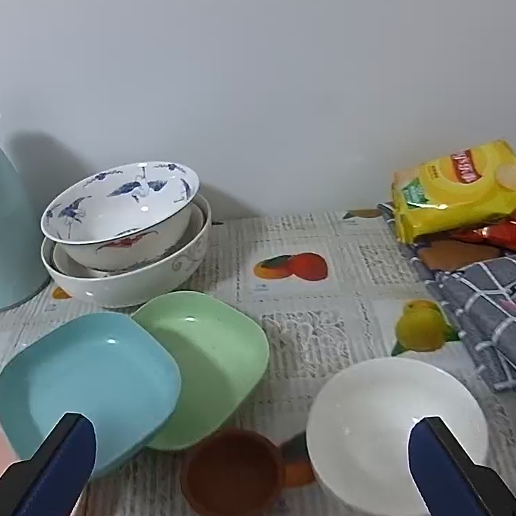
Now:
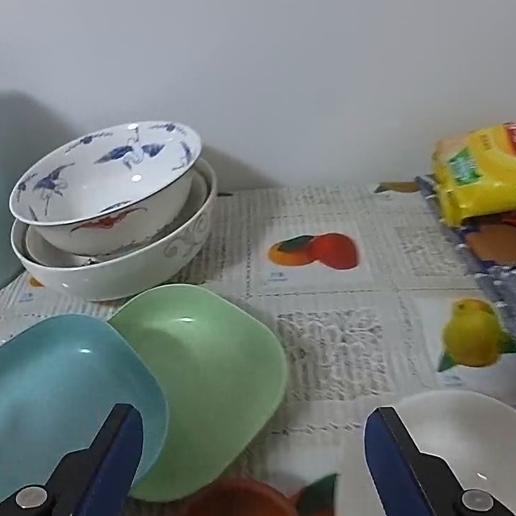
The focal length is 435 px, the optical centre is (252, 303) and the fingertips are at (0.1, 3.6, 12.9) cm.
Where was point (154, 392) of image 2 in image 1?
[169, 369]
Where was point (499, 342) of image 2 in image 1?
[444, 333]
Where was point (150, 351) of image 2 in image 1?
[160, 344]
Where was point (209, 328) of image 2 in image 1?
[208, 325]
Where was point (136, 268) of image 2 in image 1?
[150, 279]
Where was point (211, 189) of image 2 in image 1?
[207, 218]
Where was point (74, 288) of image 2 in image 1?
[96, 296]
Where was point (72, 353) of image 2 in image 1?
[102, 343]
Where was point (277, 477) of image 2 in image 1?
[264, 435]
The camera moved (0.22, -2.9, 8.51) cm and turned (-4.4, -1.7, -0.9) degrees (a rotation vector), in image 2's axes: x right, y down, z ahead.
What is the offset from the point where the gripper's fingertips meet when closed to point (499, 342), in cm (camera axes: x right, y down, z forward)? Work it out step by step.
In image 1: (444, 333)
Lens distortion: too large to triangulate
Estimated depth ≈ 30.2 cm
Right of the camera ≈ 19.4 cm
Down from the camera ≈ 3.1 cm
Offset = (right, down, depth) − fingertips = (19.4, 3.1, 30.2) − (0.1, 3.6, 12.9) = (19.3, -0.5, 17.3) cm
Would closing now pinch that exact spot? no
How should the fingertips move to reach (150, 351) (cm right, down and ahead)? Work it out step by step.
In image 1: (160, 344)
Lens distortion: small
Corrected for the turn = (160, 344) rotated by (4.4, 1.7, 0.9) degrees = (173, 309)
Shift in y = 309 − 351 = -42 px
Pixels from centre = 309 − 303 = 6 px
Depth = (focal length × move down − pixels from centre × move ahead) ÷ shift = (435 × (-2.9) − 6 × 8.51) ÷ (-42) = (-1261.5 − 51.06) ÷ (-42) = -1312.56 ÷ (-42) = 31.3 cm
Right of the camera ≈ -7.6 cm
Down from the camera ≈ 3.5 cm
Offset = (right, down, depth) − fingertips = (-7.6, 3.5, 31.3) − (0.1, 3.6, 12.9) = (-7.7, -0.1, 18.4) cm
Would closing now pinch that exact spot? no
